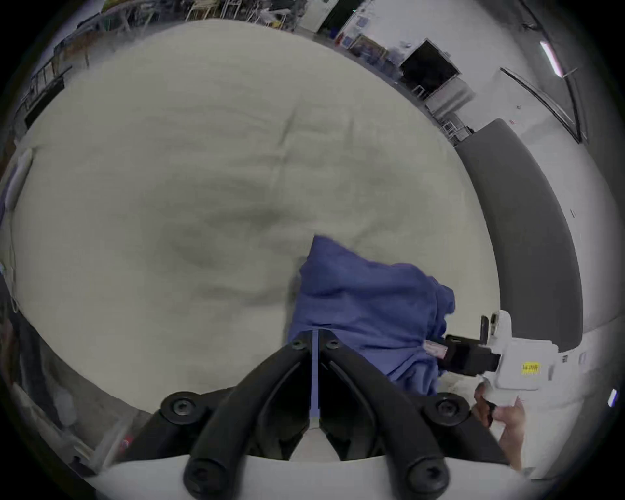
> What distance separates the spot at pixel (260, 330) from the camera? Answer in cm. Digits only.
15.2
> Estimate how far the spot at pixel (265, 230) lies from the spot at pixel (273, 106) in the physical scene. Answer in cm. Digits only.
23.6
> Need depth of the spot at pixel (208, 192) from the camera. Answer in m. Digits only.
0.167
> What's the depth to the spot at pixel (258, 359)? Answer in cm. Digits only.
14.4
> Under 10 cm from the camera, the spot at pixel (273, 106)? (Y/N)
N
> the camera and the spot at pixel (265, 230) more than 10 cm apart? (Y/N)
Y
